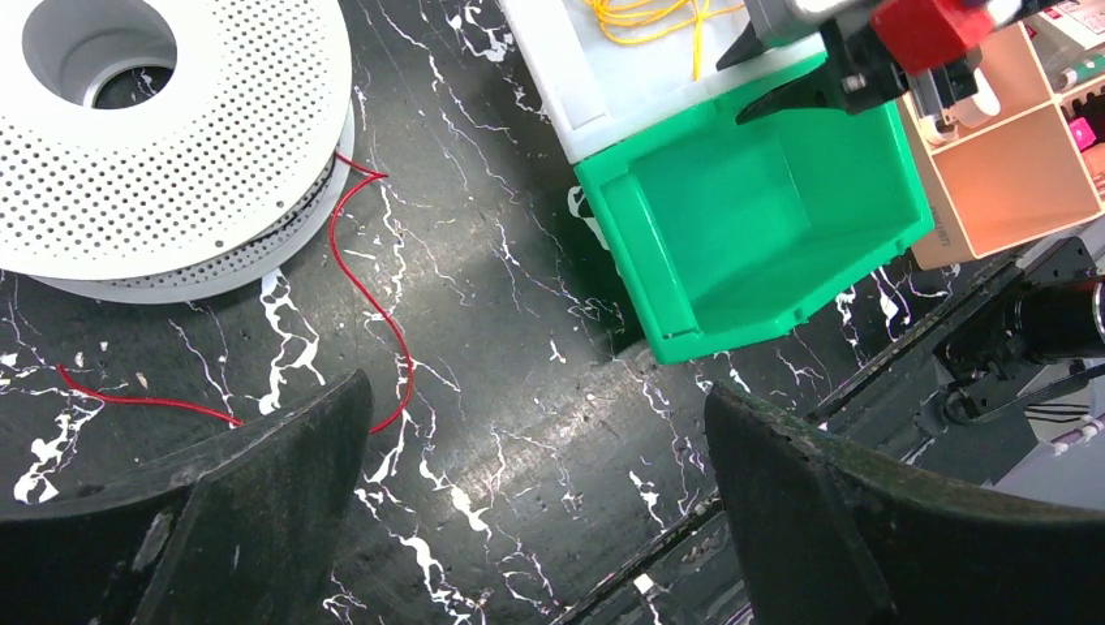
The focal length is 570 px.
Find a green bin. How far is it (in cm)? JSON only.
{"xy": [753, 214], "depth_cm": 37.2}
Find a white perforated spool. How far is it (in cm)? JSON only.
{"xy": [143, 185], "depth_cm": 23.0}
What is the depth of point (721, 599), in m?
0.357
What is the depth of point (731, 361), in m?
0.379
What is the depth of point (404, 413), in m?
0.314
